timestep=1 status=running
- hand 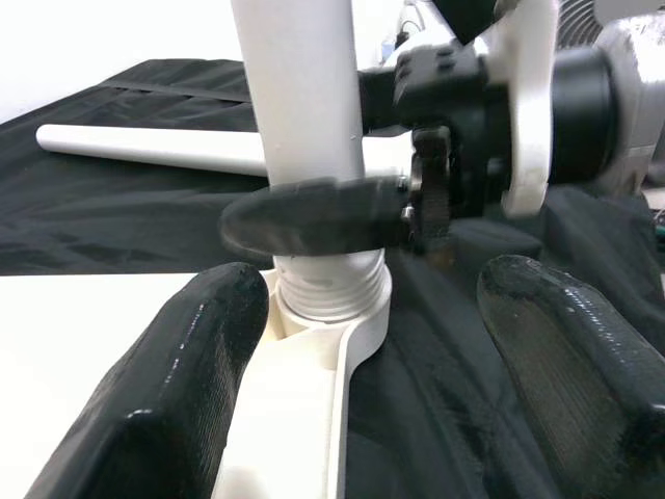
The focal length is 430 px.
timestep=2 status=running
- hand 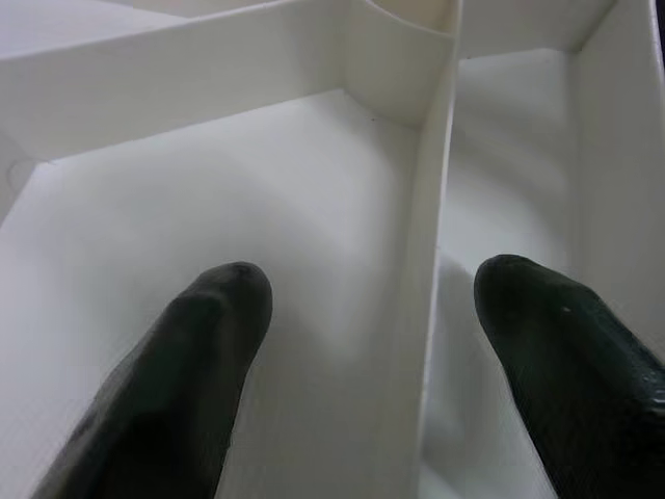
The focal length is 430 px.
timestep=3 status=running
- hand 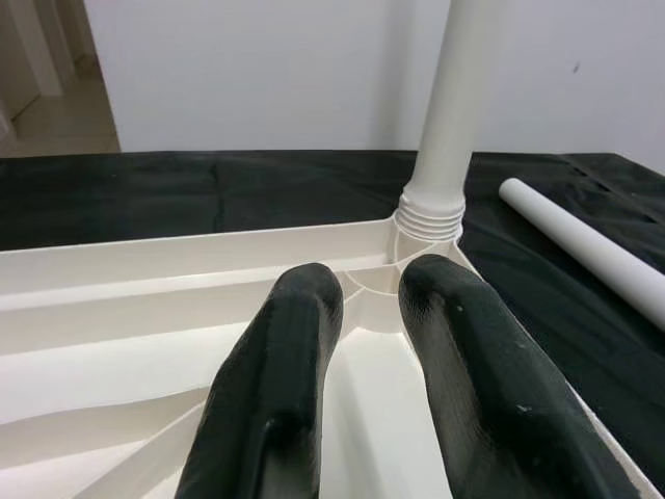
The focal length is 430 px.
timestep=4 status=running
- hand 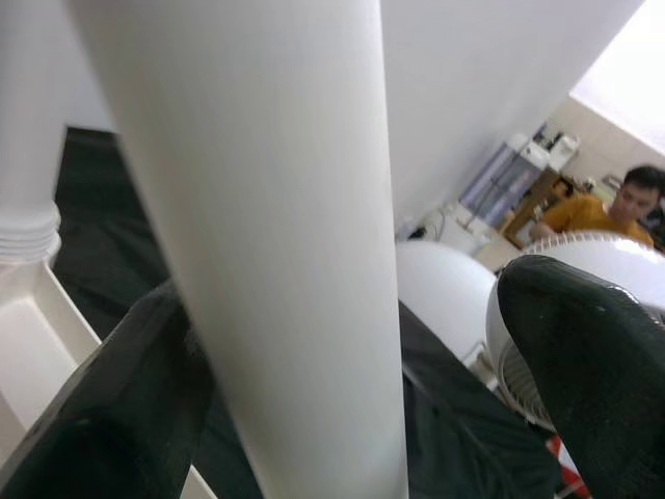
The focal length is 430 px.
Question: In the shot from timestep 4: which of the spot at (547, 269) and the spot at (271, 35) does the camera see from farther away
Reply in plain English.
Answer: That's the spot at (547, 269).

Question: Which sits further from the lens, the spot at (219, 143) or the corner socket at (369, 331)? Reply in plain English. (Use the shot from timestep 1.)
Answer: The more distant is the spot at (219, 143).

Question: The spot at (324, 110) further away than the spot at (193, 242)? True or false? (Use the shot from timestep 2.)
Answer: true

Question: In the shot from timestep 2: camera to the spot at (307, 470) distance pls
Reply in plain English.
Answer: Roughly 3.6 inches.

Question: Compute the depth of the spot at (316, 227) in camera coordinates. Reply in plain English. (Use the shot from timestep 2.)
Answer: The depth is 5.0 inches.

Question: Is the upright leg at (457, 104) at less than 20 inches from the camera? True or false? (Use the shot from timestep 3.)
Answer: true

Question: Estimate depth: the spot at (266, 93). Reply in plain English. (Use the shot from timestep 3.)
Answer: It's about 18.7 inches away.

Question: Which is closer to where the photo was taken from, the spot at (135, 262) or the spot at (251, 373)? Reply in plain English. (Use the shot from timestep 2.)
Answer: The spot at (251, 373), by the look of it.

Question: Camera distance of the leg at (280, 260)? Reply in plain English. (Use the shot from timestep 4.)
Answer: It's roughly 2.2 inches from the lens.

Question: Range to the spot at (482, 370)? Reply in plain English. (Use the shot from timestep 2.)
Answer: About 4.0 inches.

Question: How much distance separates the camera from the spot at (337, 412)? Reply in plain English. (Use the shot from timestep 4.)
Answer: Approximately 2.7 inches.

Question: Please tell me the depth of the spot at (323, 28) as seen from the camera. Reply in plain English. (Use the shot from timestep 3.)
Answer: Its depth is about 17.6 inches.

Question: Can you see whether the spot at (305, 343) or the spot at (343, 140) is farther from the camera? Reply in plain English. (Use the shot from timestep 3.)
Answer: Farther: the spot at (343, 140)

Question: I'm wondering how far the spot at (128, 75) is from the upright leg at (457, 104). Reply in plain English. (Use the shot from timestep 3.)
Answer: I'd say 13.8 inches.

